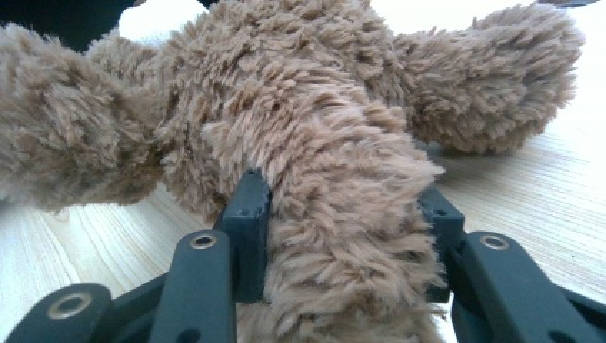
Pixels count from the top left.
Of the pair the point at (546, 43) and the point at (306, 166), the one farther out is the point at (546, 43).
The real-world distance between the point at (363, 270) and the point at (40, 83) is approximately 11 centimetres.
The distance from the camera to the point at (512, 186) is 16 centimetres.
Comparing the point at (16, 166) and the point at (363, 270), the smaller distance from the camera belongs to the point at (363, 270).
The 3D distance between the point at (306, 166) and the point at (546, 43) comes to 12 centimetres.
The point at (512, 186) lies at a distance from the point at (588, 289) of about 5 centimetres.
